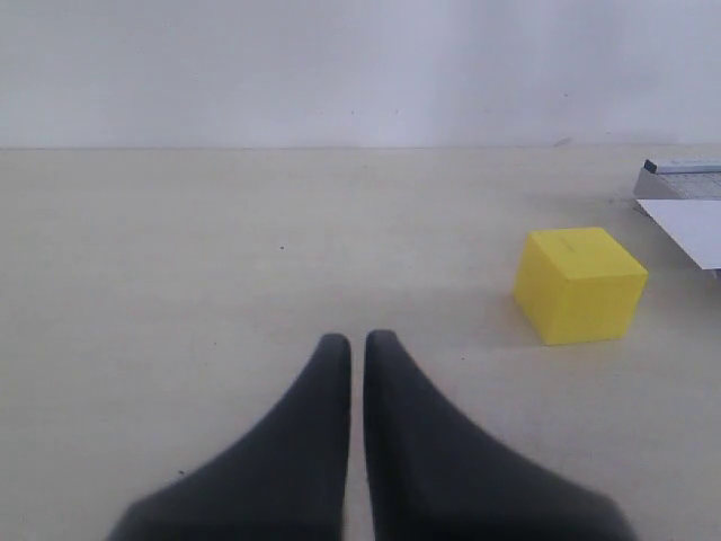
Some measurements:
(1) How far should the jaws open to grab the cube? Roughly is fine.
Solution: Approximately 9 centimeters.
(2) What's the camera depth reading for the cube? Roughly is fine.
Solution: Approximately 36 centimeters.
